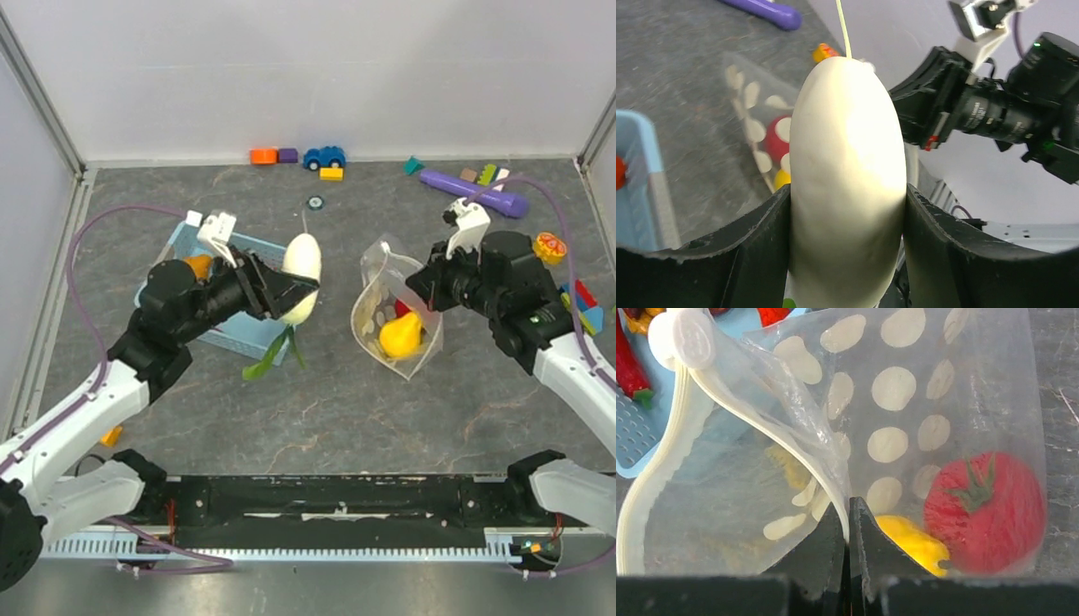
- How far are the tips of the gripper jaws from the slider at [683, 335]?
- approx. 7.8 cm
